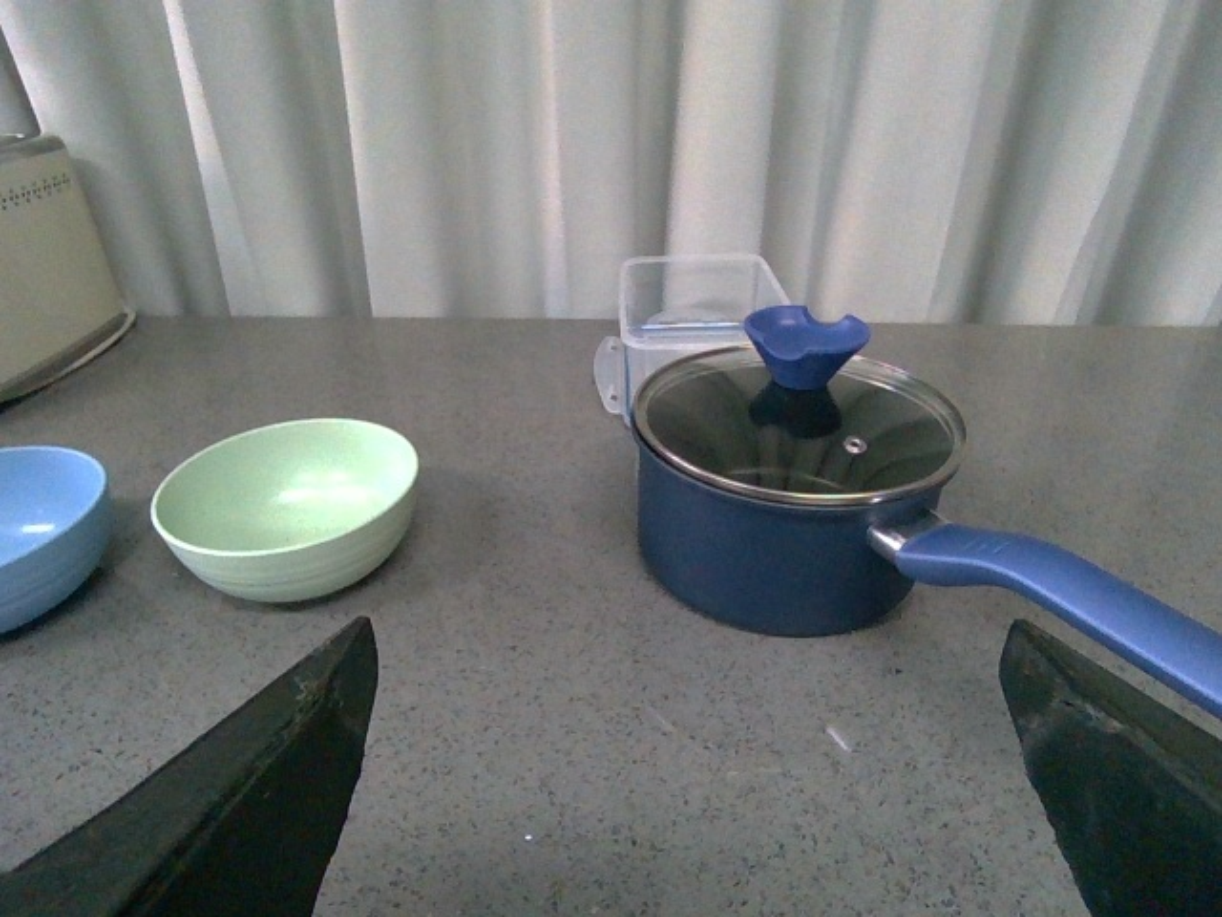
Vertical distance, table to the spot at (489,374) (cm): 0.0
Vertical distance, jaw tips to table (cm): 19.9
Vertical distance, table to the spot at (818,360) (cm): 13.0
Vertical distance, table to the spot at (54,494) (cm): 3.5
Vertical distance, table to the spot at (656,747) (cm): 0.0
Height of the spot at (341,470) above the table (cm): 3.0
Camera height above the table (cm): 27.0
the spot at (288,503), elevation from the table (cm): 1.6
